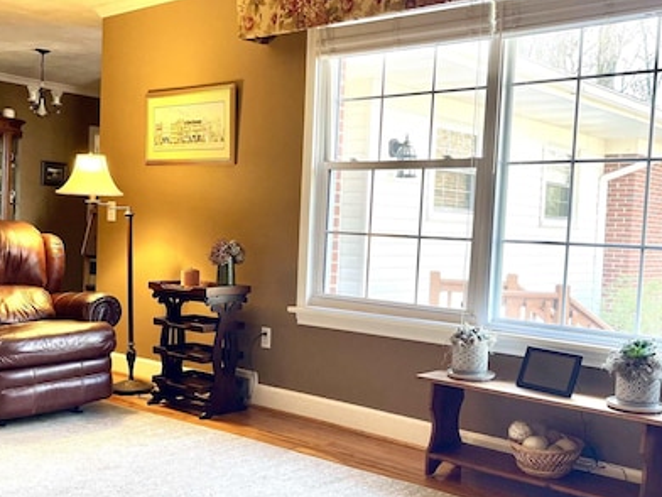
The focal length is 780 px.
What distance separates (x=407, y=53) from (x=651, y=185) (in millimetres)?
1450

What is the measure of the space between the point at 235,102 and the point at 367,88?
0.90m

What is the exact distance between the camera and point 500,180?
3.63m

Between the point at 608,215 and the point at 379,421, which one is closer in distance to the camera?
the point at 608,215

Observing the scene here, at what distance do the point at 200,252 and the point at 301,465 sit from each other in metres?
1.91

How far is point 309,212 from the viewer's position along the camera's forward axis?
4.34 meters

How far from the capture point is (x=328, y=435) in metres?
3.98

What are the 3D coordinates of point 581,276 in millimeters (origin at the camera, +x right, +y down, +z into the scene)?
(1102, 123, 3410)

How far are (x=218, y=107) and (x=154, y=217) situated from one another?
940 mm

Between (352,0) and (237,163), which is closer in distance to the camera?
(352,0)

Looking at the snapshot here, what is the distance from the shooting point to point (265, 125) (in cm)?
455

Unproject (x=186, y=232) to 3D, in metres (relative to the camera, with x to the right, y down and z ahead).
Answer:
(-0.93, -0.10, 5.01)

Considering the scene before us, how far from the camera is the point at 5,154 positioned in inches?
313

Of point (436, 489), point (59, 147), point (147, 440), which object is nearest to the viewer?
point (436, 489)

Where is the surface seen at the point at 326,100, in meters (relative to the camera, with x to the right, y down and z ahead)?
(-0.02, -0.81, 4.31)

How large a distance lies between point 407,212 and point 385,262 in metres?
0.30

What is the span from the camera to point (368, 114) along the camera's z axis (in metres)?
4.20

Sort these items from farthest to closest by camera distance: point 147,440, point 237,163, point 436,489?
point 237,163 → point 147,440 → point 436,489

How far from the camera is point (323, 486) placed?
3144 millimetres

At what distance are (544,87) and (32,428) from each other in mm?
2980

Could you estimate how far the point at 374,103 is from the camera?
419cm

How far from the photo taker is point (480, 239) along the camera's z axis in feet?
12.0

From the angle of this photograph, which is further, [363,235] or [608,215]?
[363,235]
